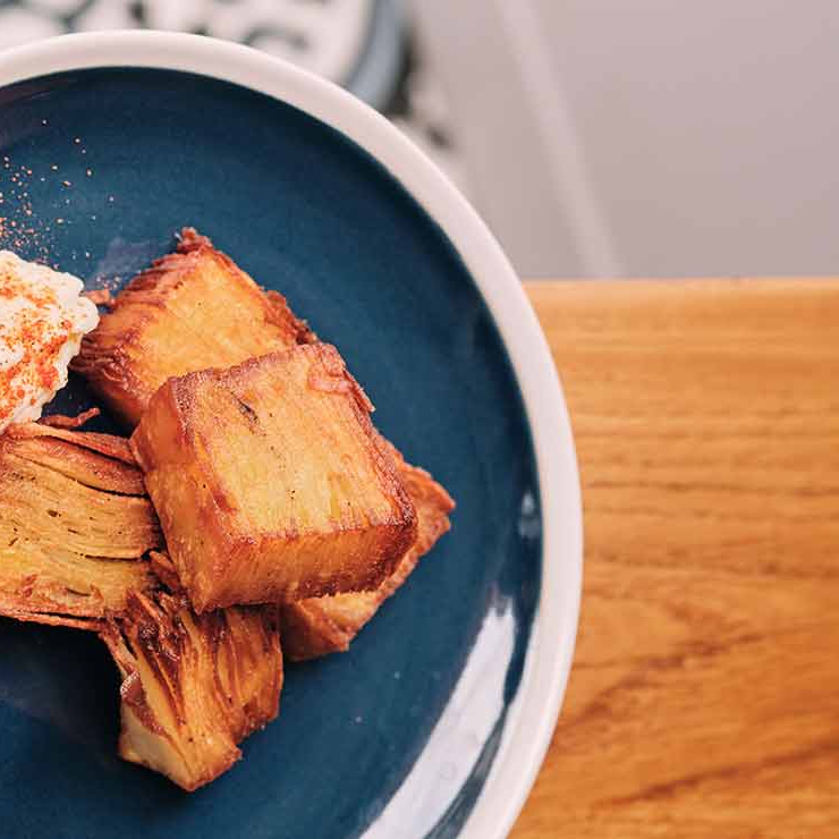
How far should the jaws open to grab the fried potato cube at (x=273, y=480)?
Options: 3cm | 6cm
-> 6cm
